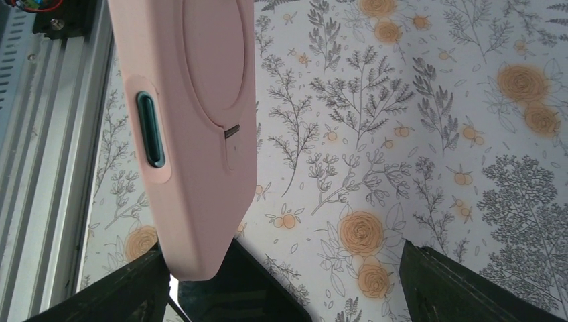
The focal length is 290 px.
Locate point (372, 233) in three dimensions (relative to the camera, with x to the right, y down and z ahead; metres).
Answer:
(0.078, 0.062, 0.256)

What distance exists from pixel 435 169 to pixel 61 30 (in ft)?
1.49

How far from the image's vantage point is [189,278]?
0.299ft

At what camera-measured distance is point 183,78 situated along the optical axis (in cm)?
7.6

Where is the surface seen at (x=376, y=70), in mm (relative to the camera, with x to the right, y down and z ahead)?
(97, -99, 304)

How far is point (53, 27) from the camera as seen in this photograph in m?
0.35

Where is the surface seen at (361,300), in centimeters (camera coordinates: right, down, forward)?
(6.4, 11.5, 24.0)

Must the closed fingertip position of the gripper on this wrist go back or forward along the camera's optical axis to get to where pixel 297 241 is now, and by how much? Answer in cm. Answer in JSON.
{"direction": "forward", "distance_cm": 16.5}

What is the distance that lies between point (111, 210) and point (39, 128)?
0.14 meters

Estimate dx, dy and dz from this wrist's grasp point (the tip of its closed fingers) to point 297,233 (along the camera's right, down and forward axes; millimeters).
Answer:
(9, 30, 167)

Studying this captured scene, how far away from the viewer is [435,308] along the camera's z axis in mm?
81

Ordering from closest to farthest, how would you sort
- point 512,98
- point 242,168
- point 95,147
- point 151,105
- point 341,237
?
point 151,105 → point 242,168 → point 341,237 → point 512,98 → point 95,147

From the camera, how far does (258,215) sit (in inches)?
10.65

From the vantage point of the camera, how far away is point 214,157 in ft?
0.32

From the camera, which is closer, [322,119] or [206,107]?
[206,107]

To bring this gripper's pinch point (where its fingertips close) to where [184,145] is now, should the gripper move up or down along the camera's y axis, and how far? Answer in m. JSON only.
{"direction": "up", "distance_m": 0.039}

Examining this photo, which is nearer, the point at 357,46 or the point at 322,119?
the point at 322,119

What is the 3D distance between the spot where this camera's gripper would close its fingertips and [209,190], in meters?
0.04

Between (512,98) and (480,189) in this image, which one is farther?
(512,98)

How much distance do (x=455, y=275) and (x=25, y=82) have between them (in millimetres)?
461

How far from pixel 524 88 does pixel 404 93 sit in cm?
11.5

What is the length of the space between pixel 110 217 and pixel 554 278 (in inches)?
15.66

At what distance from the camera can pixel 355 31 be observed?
0.32 meters

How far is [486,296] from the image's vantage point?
62 mm

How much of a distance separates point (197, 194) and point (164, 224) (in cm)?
1.2

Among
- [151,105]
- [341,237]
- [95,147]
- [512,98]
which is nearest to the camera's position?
[151,105]

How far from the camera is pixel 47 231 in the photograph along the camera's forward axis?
28.4 cm
